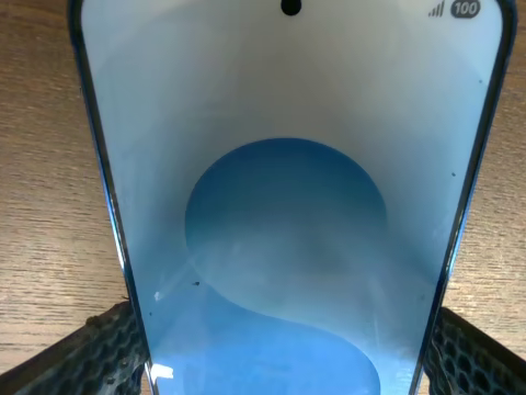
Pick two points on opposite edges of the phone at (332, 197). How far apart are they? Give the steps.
Real size ≈ 7.6 cm
Edges: (107, 197), (469, 197)
Size in pixels = 469 − 107 = 362 px
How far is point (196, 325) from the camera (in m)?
0.087
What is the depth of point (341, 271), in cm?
8.0
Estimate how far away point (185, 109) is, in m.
0.067
